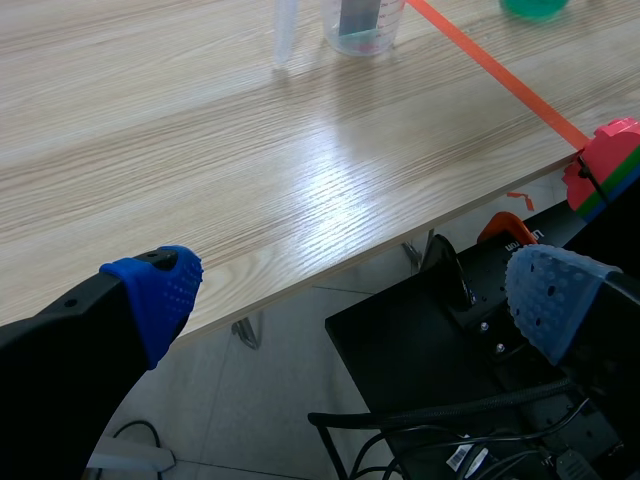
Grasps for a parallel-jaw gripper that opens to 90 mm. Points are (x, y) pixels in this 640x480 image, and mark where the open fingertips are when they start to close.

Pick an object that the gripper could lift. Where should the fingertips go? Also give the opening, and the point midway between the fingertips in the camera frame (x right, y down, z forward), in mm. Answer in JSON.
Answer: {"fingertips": [[441, 273], [463, 261]], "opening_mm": 35, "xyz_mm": [166, 25, 506]}

